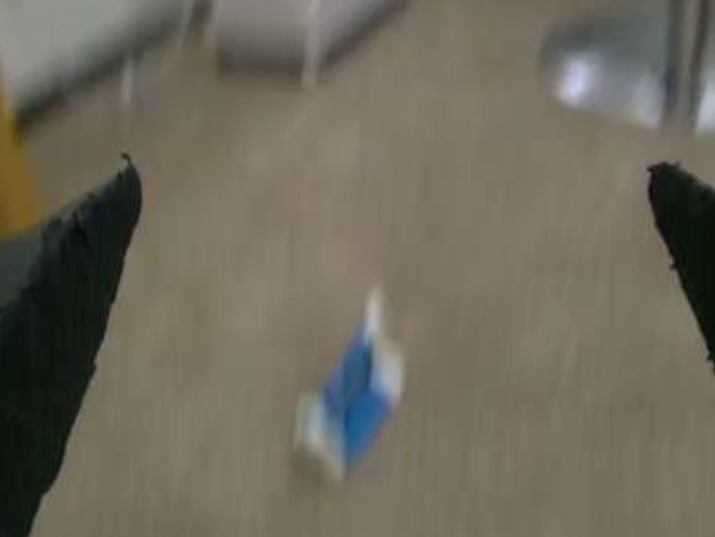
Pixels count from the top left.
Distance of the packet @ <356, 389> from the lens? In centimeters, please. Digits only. 62.6
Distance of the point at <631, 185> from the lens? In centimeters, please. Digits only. 86.4
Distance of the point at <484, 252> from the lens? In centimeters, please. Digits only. 79.9
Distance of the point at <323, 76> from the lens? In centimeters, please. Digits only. 125.9
